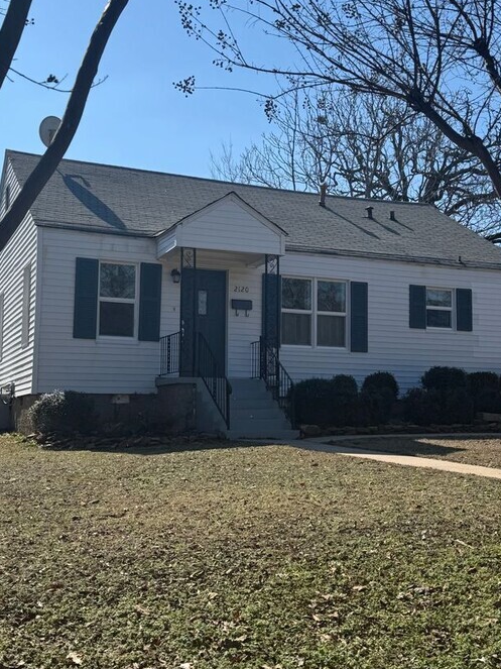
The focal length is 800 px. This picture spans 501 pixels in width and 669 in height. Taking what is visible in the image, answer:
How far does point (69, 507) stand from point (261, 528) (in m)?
1.96

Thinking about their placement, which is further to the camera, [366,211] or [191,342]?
[366,211]

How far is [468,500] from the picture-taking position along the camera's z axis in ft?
21.5

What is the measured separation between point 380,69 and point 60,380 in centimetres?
991

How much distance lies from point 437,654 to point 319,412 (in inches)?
426

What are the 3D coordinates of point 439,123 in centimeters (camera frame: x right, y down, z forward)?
(142, -159, 603)

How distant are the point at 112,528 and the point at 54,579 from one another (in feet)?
4.25

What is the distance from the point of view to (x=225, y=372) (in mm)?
15721

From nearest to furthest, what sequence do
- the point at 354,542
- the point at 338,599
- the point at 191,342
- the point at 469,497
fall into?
the point at 338,599, the point at 354,542, the point at 469,497, the point at 191,342

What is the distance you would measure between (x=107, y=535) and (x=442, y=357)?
13188mm

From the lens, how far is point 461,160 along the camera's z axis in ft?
92.7

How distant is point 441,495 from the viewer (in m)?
6.83

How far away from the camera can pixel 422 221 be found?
2046 cm

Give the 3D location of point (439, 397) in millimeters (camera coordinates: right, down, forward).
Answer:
(3708, 1229, 15708)

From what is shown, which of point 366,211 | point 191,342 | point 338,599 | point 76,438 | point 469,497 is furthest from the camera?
point 366,211

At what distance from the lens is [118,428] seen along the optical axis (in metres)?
13.8

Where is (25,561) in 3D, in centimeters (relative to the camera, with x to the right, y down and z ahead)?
(-137, 139, 497)

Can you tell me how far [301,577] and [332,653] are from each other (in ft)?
3.05

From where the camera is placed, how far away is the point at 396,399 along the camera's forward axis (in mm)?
16078

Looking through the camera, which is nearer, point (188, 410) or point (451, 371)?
point (188, 410)

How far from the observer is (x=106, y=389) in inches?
584

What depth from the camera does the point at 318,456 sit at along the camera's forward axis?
992cm

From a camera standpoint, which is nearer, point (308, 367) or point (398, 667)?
point (398, 667)
